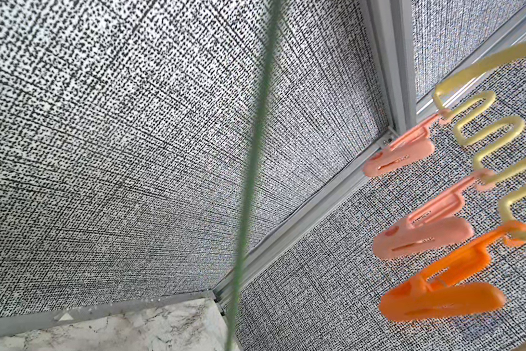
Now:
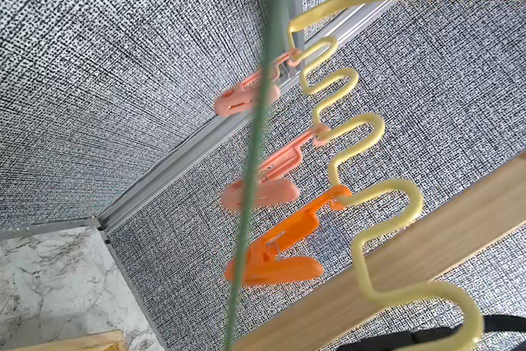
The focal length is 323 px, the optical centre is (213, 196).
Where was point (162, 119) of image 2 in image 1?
[275, 193]
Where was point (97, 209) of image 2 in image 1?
[213, 281]
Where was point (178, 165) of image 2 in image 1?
[289, 236]
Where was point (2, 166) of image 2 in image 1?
[149, 244]
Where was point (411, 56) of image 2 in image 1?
out of view
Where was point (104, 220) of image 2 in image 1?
[218, 292]
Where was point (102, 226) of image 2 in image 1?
[217, 298]
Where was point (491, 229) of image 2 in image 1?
out of view
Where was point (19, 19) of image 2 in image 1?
[179, 127]
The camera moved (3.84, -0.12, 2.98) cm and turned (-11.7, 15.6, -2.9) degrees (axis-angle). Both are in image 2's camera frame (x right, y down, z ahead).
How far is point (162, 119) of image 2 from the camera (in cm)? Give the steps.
Match in image 1: (275, 193)
Lens distortion: small
Corrected for the turn = (275, 193) rotated by (11.7, -15.6, 2.9) degrees = (188, 127)
Shift in x = 188 − 162 = 26 px
Pixels from centre = 188 − 213 = -25 px
Depth = (focal length × move right − pixels from centre × move ahead) / shift = (323 × 3.84 − (-25) × 2.98) / 26 = (1240.32 − (-74.5)) / 26 = 1314.82 / 26 = 50.6 cm
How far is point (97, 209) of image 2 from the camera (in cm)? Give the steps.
Match in image 1: (213, 281)
Lens distortion: small, but non-square pixels can throw off triangulation
Depth by eye ≈ 63.7 cm
